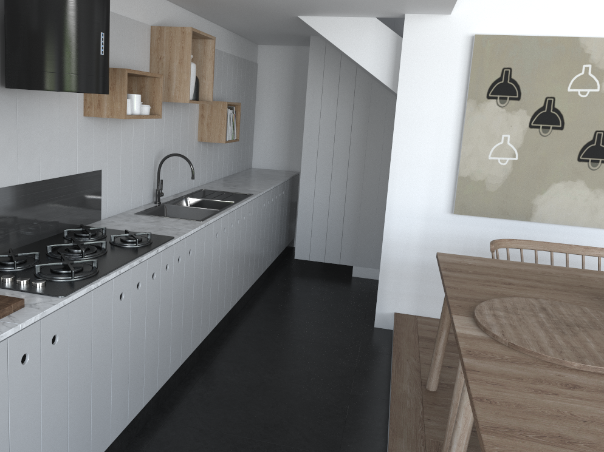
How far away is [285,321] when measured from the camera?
162 inches

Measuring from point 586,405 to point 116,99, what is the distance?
2.40 m

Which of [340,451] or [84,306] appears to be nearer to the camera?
[84,306]

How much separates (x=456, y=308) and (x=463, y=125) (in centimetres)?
202

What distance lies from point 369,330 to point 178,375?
5.21 feet

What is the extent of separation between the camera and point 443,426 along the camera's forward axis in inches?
106

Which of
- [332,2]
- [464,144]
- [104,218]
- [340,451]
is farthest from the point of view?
[464,144]

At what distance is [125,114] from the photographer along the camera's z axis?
2734 millimetres

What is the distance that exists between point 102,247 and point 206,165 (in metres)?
2.35

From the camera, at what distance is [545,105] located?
3.59 meters

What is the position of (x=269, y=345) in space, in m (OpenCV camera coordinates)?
(-0.22, 0.81, 3.70)

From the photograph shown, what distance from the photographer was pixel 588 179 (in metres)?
3.64

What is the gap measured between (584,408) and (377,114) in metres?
3.88

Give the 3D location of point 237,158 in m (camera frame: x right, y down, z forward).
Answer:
(-0.68, -0.72, 5.64)

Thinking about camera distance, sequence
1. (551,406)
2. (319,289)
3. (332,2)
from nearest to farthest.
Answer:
(551,406) < (332,2) < (319,289)

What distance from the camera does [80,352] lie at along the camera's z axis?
1999 millimetres

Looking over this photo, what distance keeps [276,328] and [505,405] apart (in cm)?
268

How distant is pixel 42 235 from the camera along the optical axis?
2564mm

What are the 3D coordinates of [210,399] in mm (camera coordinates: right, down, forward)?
(-500, 951, 2976)

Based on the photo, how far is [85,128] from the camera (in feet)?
9.23

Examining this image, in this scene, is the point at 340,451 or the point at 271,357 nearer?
the point at 340,451

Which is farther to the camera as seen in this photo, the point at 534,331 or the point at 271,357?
the point at 271,357

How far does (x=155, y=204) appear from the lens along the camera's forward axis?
3.65m
